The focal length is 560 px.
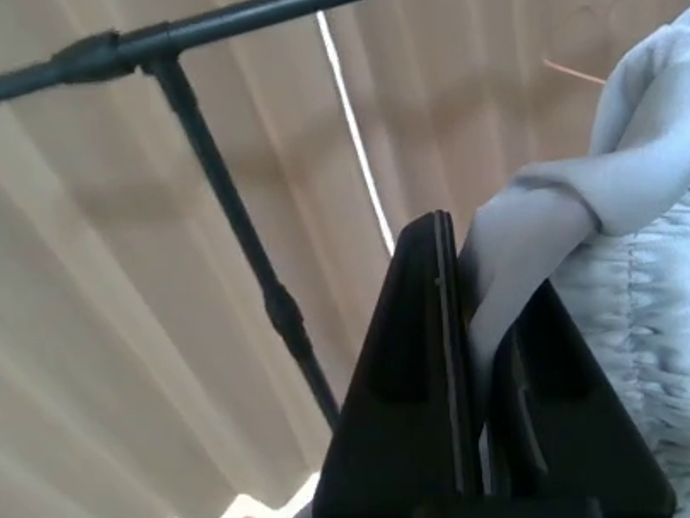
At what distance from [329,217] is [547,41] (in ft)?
1.216

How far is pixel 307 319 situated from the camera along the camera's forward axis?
903 mm

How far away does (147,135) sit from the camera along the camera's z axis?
697mm

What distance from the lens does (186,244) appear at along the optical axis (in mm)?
783

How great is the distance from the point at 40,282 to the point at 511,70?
27.00 inches

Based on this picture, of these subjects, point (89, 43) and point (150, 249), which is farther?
point (150, 249)

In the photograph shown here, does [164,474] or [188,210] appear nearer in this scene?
[188,210]

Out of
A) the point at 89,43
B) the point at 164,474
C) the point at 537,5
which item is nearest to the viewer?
the point at 89,43

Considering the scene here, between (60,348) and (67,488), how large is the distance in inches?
13.38

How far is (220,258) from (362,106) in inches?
11.42

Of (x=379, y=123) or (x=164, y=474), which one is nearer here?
(x=379, y=123)

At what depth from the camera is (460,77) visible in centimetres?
69.5

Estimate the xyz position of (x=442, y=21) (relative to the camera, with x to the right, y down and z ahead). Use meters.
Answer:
(0.117, -0.285, 0.654)

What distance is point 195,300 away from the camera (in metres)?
0.840

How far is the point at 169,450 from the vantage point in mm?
1032

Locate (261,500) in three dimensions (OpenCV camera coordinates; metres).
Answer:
(-0.164, 0.486, 1.148)

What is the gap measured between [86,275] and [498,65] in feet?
2.016

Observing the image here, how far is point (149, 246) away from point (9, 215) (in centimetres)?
16.0

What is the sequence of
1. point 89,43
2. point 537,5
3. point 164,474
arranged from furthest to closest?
point 164,474, point 537,5, point 89,43

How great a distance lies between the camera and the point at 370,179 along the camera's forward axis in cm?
74.6

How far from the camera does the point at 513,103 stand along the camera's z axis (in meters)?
0.726

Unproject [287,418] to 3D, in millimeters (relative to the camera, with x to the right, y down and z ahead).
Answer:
(-99, 282, 1006)

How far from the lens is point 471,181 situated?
2.569 ft
